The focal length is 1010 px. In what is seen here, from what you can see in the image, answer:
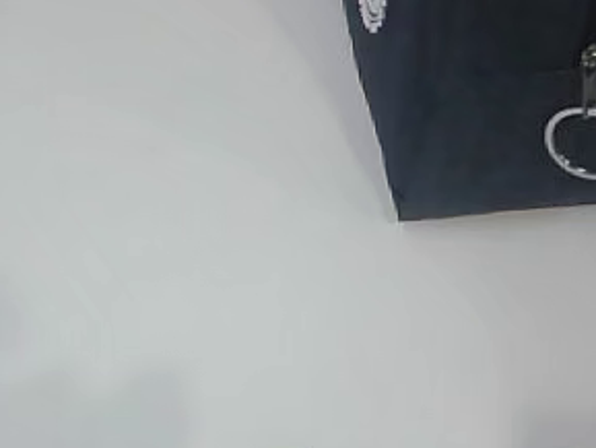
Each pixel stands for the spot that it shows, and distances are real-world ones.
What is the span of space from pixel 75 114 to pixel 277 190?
100mm

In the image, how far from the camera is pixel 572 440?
344 millimetres

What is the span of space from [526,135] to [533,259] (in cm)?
5.4

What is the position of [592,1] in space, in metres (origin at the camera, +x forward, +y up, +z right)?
(0.319, 0.071, 0.094)

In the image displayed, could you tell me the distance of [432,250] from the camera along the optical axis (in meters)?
0.397

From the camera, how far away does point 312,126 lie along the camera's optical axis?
44.1 cm

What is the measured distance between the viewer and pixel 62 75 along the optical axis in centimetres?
47.3

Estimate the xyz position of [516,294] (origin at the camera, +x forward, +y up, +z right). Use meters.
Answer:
(0.381, -0.027, 0.083)

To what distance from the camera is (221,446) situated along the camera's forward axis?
0.356 meters

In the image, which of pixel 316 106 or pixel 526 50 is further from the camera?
pixel 316 106

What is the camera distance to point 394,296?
386 mm

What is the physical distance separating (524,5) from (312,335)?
14.2 centimetres

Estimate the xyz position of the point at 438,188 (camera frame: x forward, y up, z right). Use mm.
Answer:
(383, 13, 53)

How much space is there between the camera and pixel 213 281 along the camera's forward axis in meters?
0.398

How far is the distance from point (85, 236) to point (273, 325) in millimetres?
88

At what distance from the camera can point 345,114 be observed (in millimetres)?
443

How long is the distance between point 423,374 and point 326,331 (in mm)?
41

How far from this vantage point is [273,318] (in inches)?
15.18

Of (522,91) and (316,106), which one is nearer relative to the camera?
(522,91)
